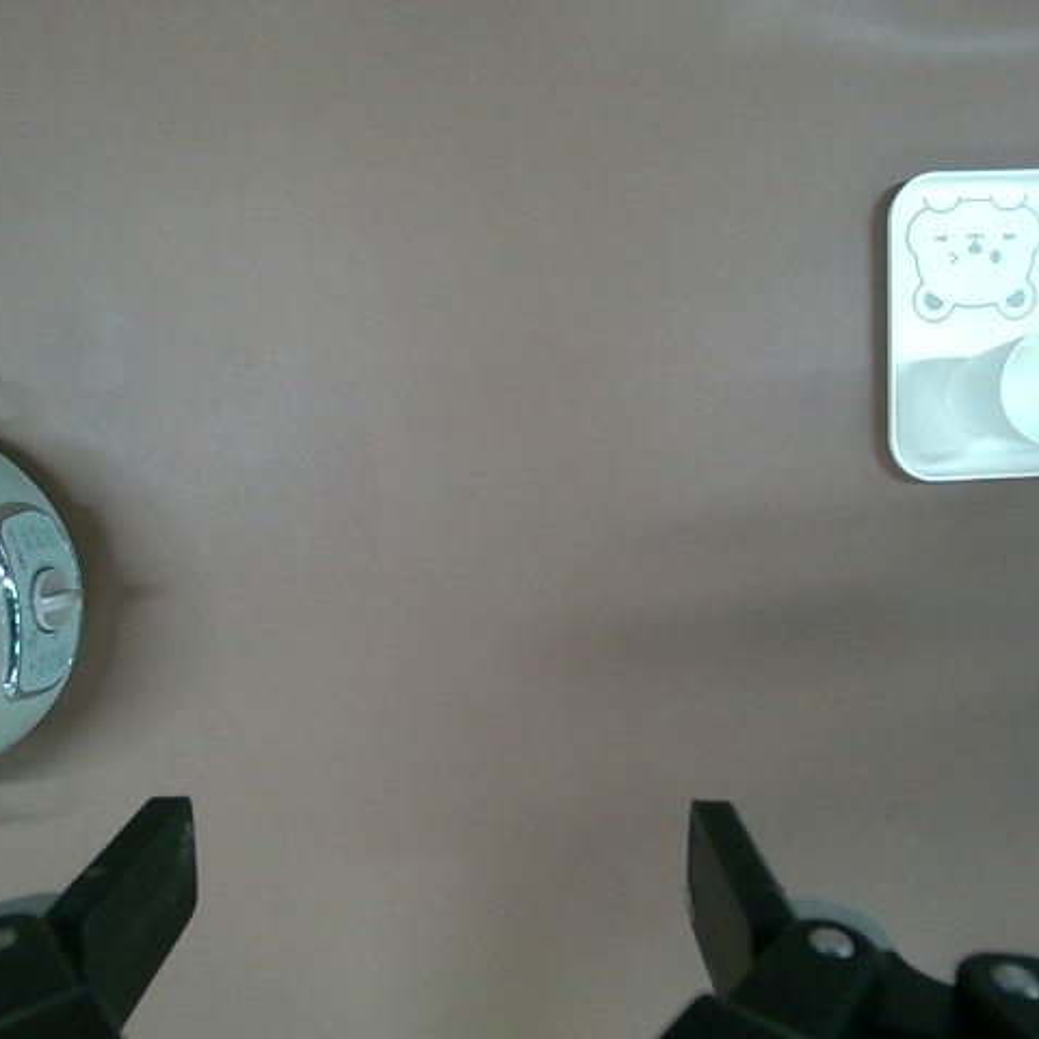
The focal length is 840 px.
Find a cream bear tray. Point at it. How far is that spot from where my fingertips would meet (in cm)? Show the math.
Where the fingertips would meet: at (441, 845), depth: about 16.4 cm
Cream bear tray: at (1033, 308), depth: about 61.6 cm
Forward = object depth - fingertip depth = 61.6 - 16.4 = 45.2 cm
Right of the fingertips: about 41.0 cm
Down from the fingertips: about -22.5 cm
Straight-line distance = sqrt(forward^2 + right^2 + down^2) = sqrt(45.2^2 + 41.0^2 + (-22.5)^2) = 65.0 cm
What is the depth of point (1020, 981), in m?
0.094
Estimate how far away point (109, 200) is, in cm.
58.5
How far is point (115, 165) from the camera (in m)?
0.583
